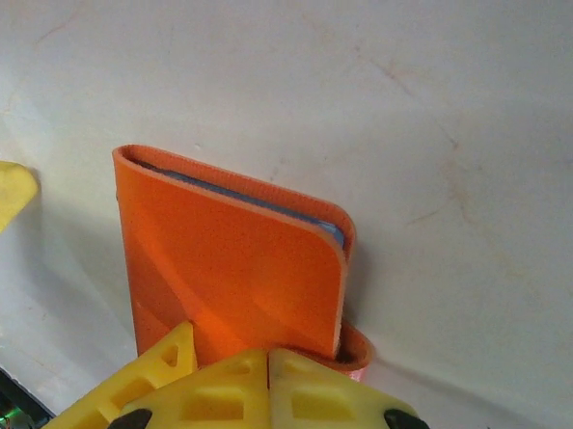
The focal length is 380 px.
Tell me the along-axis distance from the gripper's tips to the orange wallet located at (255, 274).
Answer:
0.9 centimeters.
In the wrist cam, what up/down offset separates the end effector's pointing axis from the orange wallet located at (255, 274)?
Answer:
2.1 centimeters up.
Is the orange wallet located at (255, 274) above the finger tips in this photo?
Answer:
Yes.
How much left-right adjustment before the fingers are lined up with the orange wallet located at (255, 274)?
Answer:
0.3 centimeters left.
